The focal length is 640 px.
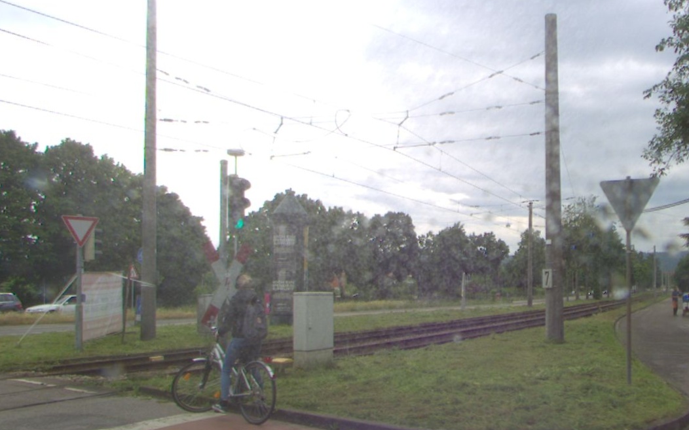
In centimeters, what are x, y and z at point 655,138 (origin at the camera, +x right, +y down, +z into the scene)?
(1293, -312, 2560)

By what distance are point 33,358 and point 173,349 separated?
3713 mm

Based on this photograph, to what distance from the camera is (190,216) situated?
6279 cm

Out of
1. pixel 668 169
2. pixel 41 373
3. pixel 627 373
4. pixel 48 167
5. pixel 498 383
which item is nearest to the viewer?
pixel 498 383

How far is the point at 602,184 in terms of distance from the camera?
895cm

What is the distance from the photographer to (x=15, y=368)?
1403 cm

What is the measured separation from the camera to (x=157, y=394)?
9473 mm

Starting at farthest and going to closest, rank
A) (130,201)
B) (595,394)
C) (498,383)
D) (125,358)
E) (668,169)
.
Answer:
(130,201) → (668,169) → (125,358) → (498,383) → (595,394)

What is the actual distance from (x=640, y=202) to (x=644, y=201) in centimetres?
6

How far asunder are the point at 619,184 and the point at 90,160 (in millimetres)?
56976

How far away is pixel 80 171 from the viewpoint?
57269 mm

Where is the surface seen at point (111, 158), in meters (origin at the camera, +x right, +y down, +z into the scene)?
(-21.01, -4.80, 63.39)

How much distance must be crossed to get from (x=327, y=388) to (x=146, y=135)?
514 inches

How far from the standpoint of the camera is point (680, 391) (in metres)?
9.41

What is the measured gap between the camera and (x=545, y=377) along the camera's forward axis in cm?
952

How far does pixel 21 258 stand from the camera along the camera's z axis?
51.7 meters

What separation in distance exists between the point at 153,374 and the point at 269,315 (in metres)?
5.56

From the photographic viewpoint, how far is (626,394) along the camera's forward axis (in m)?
7.96

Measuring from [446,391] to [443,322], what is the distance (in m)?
24.2

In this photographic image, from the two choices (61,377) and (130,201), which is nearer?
(61,377)

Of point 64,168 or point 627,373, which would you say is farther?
point 64,168

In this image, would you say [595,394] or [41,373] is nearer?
[595,394]

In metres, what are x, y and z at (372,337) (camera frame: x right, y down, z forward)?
(1.03, 4.08, 22.13)
